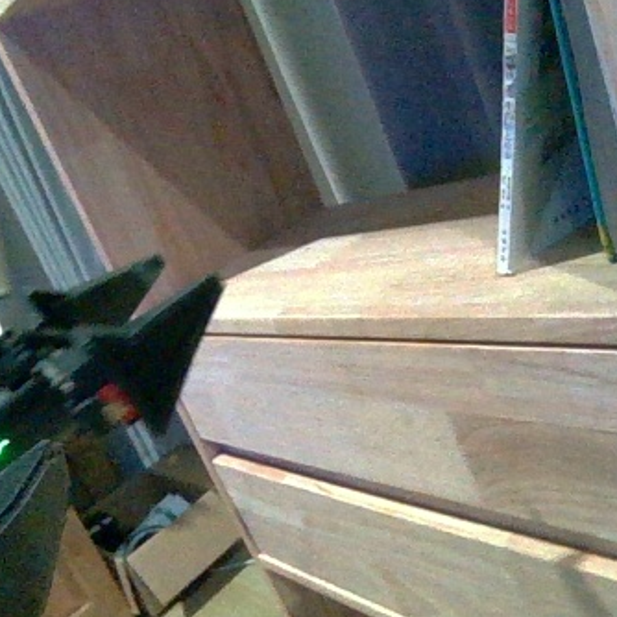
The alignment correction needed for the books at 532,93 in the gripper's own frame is 12.0 cm to the right and 3.3 cm down.
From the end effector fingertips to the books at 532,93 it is 35.9 cm.
